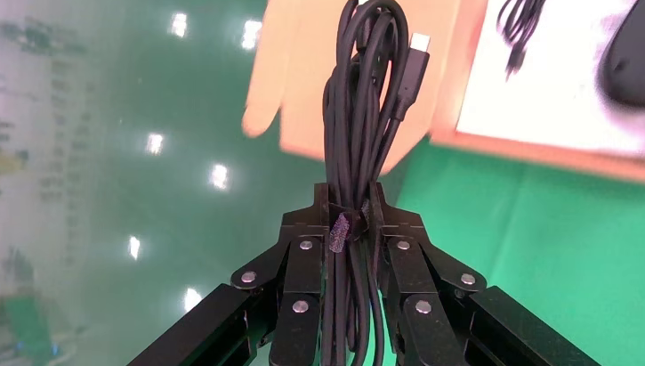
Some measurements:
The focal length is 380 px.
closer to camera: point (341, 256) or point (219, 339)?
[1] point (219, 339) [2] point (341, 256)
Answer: 1
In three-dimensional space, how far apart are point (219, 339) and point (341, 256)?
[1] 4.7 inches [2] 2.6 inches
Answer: 2
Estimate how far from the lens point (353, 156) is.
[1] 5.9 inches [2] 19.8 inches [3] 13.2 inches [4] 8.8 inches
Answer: 1
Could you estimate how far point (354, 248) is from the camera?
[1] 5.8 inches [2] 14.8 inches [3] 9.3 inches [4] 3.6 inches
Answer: 1
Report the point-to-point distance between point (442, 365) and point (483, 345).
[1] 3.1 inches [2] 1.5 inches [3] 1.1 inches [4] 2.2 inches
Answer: 3
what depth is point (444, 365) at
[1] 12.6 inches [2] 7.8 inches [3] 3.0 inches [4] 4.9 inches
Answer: 3
